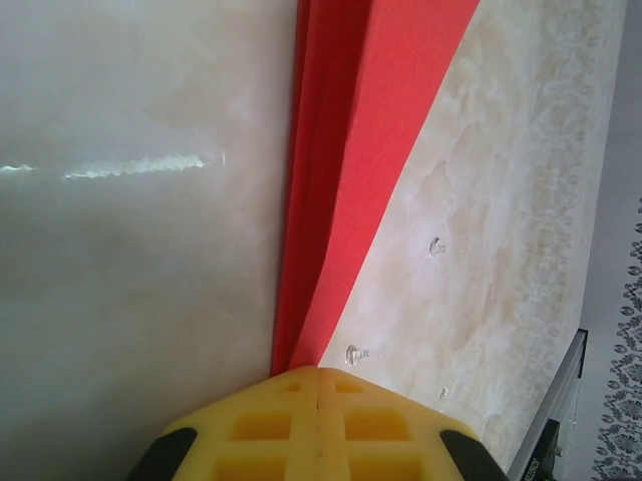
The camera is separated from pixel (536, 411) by 0.362 m.
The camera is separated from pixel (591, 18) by 0.287 m.
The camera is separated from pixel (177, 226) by 0.066 m.
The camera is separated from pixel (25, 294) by 0.051 m.
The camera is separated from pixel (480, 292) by 0.189 m.
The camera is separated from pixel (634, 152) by 0.496 m.
